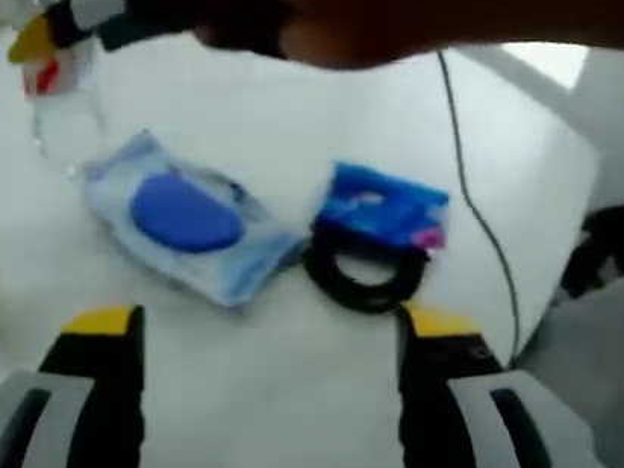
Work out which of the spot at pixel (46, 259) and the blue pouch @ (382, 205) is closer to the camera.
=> Closer: the spot at pixel (46, 259)
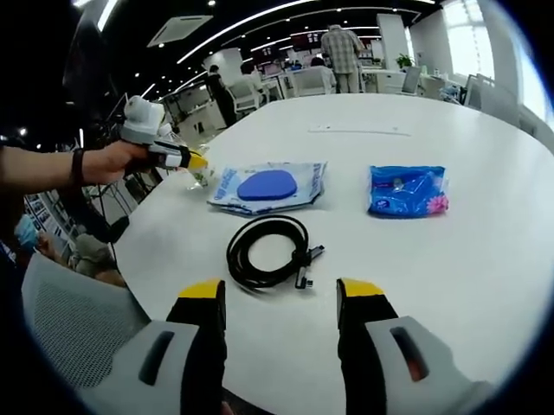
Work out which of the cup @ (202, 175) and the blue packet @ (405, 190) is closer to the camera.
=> Closer: the blue packet
